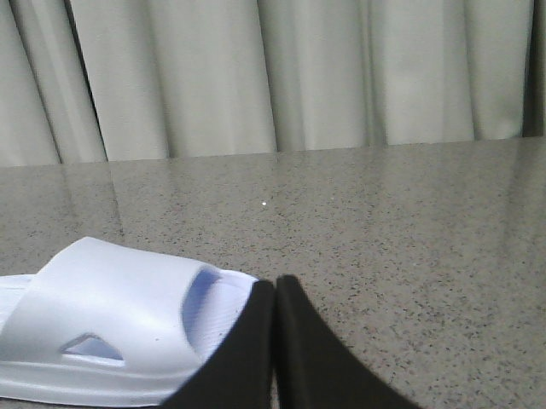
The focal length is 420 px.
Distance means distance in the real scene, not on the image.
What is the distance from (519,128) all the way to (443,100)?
0.433ft

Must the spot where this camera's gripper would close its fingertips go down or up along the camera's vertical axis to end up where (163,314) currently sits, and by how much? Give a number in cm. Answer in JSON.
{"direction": "down", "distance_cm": 2.8}

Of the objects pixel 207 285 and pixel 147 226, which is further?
pixel 147 226

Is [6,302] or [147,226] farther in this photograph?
[147,226]

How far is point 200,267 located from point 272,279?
2.77 inches

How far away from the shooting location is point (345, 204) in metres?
0.428

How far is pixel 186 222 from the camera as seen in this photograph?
415mm

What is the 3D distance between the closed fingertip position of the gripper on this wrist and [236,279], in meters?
0.155

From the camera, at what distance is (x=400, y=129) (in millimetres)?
622

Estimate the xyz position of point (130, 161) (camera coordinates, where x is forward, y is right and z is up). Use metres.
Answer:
(0.639, -0.223, 0.052)

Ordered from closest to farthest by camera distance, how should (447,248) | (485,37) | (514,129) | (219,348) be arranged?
(219,348)
(447,248)
(485,37)
(514,129)

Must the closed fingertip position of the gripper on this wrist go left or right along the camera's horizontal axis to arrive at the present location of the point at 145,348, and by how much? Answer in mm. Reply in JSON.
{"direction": "left", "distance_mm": 63}

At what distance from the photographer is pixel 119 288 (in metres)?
0.218

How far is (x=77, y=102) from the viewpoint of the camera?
616 millimetres

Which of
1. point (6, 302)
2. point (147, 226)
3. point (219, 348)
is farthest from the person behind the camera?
point (147, 226)

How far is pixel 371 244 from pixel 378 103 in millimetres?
340

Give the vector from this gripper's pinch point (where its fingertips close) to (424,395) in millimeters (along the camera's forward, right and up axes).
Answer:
(86, 71, -65)

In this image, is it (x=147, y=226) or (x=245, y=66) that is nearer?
(x=147, y=226)

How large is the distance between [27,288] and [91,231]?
21.4 centimetres

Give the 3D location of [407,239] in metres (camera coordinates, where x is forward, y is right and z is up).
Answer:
(0.351, 0.110, -0.036)

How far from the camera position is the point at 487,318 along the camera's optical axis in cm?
25.3

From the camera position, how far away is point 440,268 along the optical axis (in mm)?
306

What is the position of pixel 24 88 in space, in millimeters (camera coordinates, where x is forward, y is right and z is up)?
(616, -369, 157)

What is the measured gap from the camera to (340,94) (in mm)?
601

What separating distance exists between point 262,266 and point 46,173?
17.21 inches

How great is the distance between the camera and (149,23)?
1.966 ft

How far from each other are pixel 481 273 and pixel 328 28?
0.400 meters
